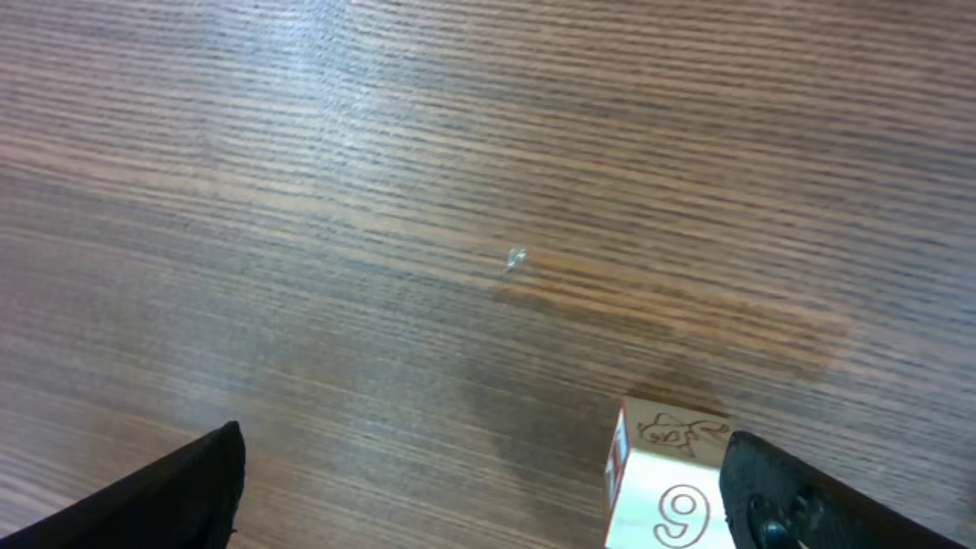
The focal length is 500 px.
- Tell me which way, left or right, the TCP should go for the brown fish drawing.
= right
- So how far away from us is the brown fish drawing in this picture in m? Roughly is fine.
= 0.12
